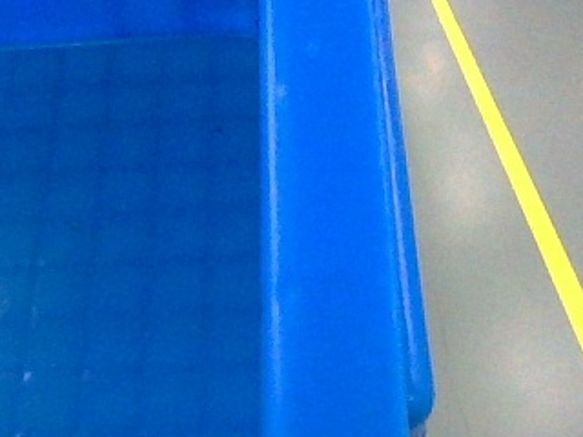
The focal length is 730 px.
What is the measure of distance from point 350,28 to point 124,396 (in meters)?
0.173

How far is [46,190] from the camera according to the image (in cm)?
28.2

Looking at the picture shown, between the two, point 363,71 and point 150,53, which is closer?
point 363,71

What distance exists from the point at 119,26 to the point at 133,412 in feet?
0.520

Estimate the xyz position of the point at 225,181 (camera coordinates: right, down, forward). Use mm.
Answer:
(-25, -14, 278)

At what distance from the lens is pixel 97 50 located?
306 millimetres

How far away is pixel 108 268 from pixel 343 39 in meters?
0.185

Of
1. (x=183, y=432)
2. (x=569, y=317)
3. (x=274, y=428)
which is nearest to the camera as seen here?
(x=274, y=428)

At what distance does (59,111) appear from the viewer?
0.971 ft

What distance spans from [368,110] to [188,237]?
18.1 cm

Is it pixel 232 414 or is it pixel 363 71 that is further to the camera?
pixel 232 414

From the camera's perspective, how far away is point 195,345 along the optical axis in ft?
0.810

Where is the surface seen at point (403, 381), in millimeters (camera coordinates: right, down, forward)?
(12, 18, 78)

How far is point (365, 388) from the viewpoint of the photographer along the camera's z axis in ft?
0.253

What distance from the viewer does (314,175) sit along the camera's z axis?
0.294 feet

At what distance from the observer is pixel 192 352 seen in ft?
0.806

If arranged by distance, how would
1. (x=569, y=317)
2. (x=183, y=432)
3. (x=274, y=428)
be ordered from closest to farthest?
(x=274, y=428) → (x=183, y=432) → (x=569, y=317)

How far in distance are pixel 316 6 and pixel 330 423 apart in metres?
0.058

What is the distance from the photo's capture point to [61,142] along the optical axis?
0.952 ft

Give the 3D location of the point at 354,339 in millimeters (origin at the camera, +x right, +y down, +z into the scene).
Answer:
(7, 13, 79)

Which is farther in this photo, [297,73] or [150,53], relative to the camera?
[150,53]

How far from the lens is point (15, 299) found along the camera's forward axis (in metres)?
0.260

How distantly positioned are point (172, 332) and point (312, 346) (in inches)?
7.03
